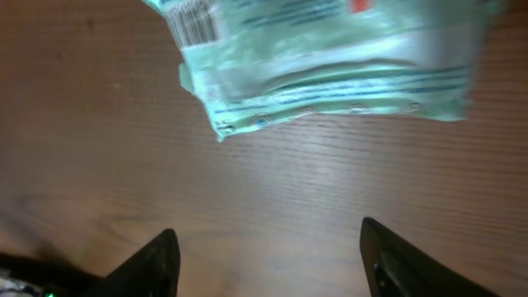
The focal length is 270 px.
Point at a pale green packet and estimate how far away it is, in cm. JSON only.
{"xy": [290, 58], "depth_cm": 12.4}
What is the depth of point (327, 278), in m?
0.23
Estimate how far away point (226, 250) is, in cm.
24.5
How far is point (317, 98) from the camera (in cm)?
13.1
